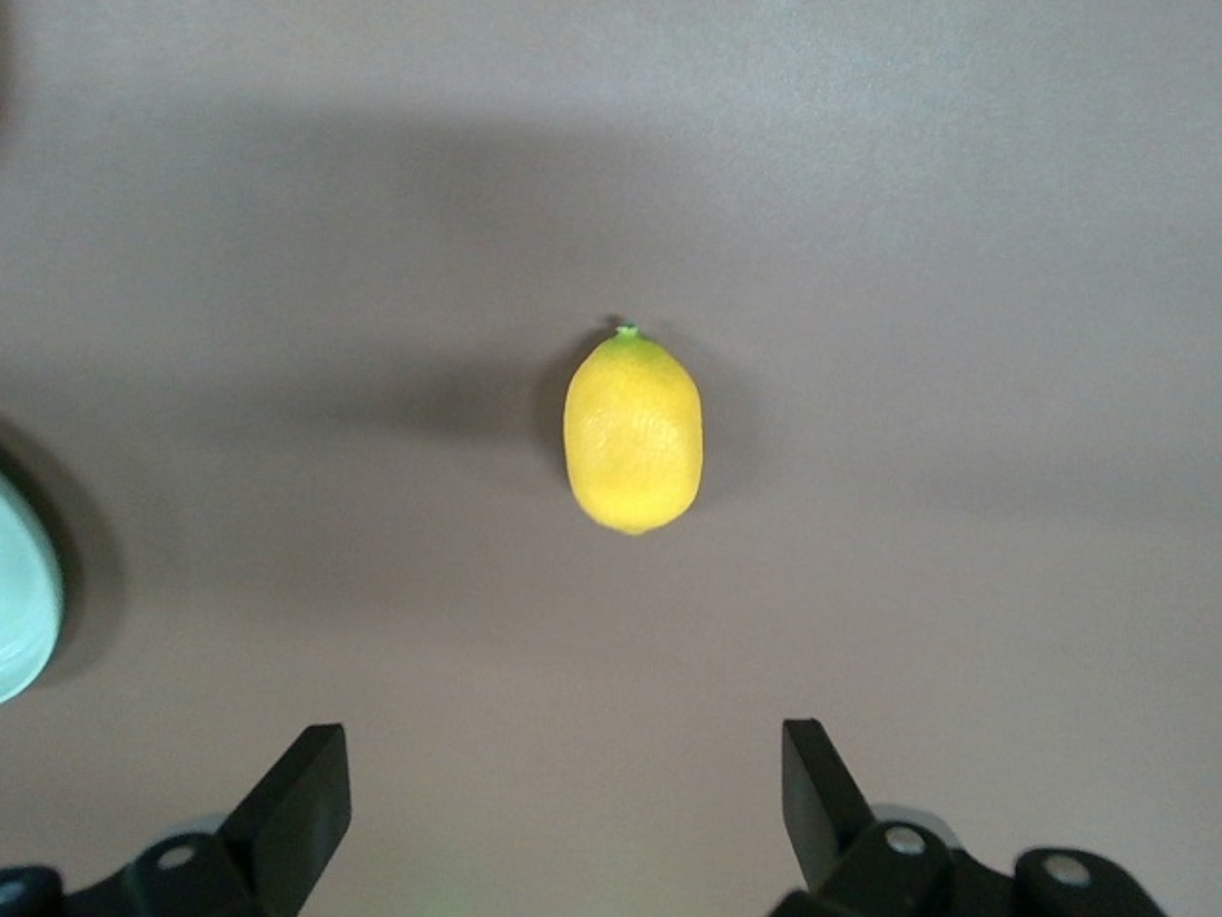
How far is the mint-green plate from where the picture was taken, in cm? about 39.3 cm
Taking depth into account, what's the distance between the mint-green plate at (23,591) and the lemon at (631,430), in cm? about 34.9 cm
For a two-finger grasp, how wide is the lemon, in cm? about 5.9 cm
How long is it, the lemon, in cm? about 9.0 cm
